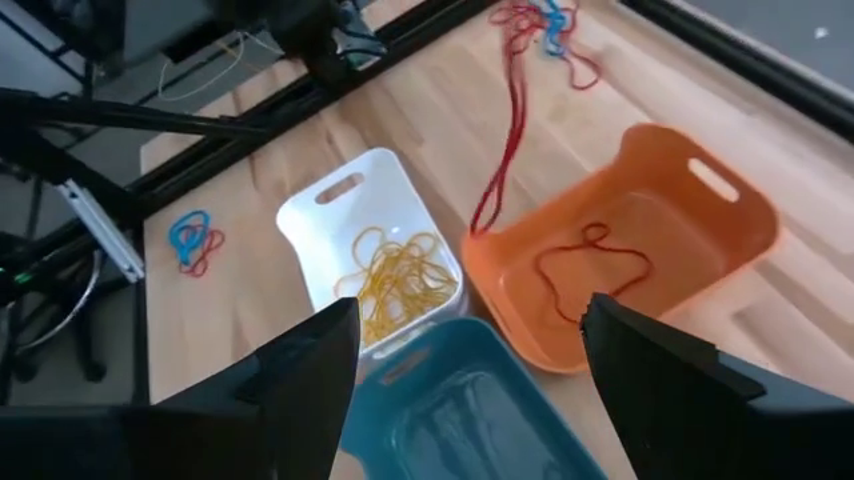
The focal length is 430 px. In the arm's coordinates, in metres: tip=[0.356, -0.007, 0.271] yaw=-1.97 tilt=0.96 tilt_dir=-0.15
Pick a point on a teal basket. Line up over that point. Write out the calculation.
Teal basket: at (455, 419)
Where the gripper would land: (563, 431)
Gap right in the image ≈ -0.092 m
Gap up in the image ≈ 0.023 m
Image right, in the arm's axes = (cos(yaw), sin(yaw)) = (cos(-1.97), sin(-1.97)) = (-0.389, -0.921)
Image up, in the arm's axes = (-sin(yaw), cos(yaw)) = (0.921, -0.389)
Move = gap right · image right + gap up · image up = -0.092 · (-0.389, -0.921) + 0.023 · (0.921, -0.389) = (0.057, 0.076) m
New position = tip + move = (0.356, -0.007) + (0.057, 0.076) = (0.413, 0.069) m
Distance to move = √(0.057² + 0.076²) = 0.095 m
Lined up before the move (within 0.02 m)? 0.095 ≥ 0.02, so no
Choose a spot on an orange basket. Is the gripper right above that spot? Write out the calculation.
Orange basket: at (683, 214)
Where the gripper would land: (563, 431)
Gap right in the image ≈ 0.126 m
Gap up in the image ≈ 0.181 m
Image right, in the arm's axes = (cos(yaw), sin(yaw)) = (cos(-1.97), sin(-1.97)) = (-0.389, -0.921)
Image up, in the arm's axes = (-sin(yaw), cos(yaw)) = (0.921, -0.389)
Move = gap right · image right + gap up · image up = 0.126 · (-0.389, -0.921) + 0.181 · (0.921, -0.389) = (0.118, -0.186) m
New position = tip + move = (0.356, -0.007) + (0.118, -0.186) = (0.474, -0.193) m
Distance to move = √(0.118² + (-0.186)²) = 0.220 m
Lined up (within 0.02 m)? 0.220 ≥ 0.02, so no
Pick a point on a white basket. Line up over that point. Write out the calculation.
White basket: at (380, 204)
Where the gripper would land: (563, 431)
Gap right in the image ≈ -0.164 m
Gap up in the image ≈ 0.248 m
Image right, in the arm's axes = (cos(yaw), sin(yaw)) = (cos(-1.97), sin(-1.97)) = (-0.389, -0.921)
Image up, in the arm's axes = (-sin(yaw), cos(yaw)) = (0.921, -0.389)
Move = gap right · image right + gap up · image up = -0.164 · (-0.389, -0.921) + 0.248 · (0.921, -0.389) = (0.292, 0.055) m
New position = tip + move = (0.356, -0.007) + (0.292, 0.055) = (0.648, 0.048) m
Distance to move = √(0.292² + 0.055²) = 0.297 m
Lined up before the move (within 0.02 m)? 0.297 ≥ 0.02, so no
